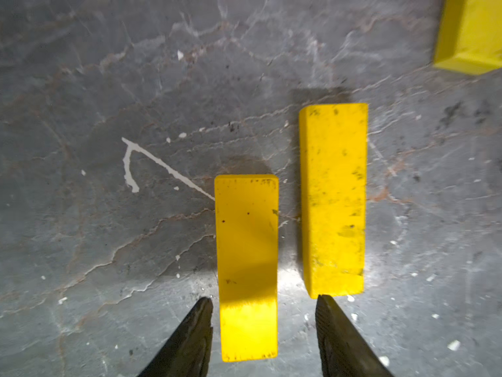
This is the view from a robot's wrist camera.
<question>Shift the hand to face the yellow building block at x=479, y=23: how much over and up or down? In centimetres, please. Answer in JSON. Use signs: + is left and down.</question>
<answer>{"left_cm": -10.0, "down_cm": -10.6}</answer>
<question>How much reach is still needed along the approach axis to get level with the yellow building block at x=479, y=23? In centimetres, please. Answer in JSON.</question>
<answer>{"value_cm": 6.1}</answer>
